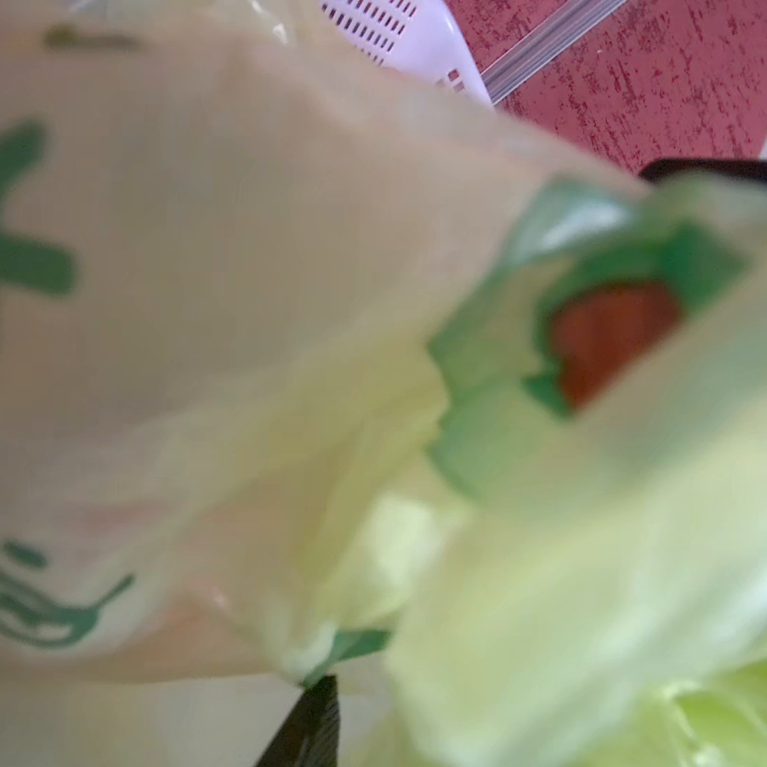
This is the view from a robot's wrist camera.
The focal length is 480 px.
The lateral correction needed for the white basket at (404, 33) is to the left.
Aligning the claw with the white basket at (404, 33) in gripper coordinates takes 2.4 centimeters left and 17.5 centimeters up.
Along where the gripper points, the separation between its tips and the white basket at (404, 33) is 41.3 centimeters.
